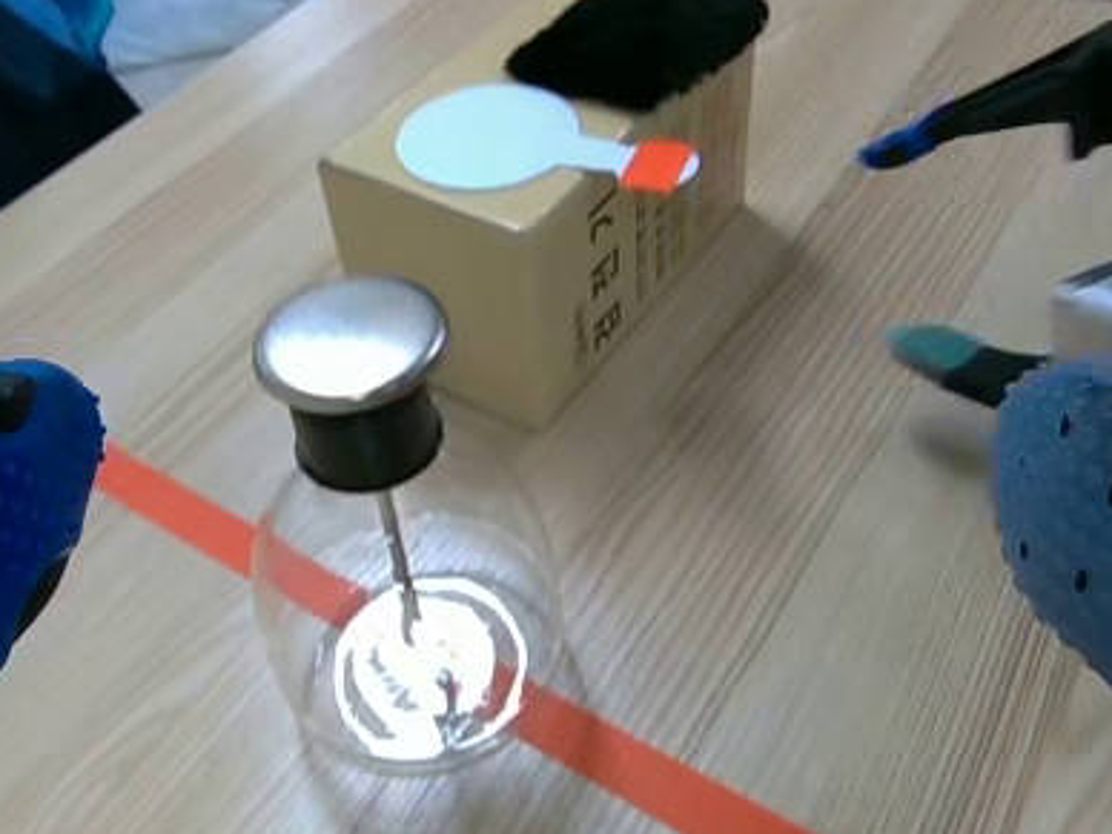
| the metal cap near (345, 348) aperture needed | 5 cm |
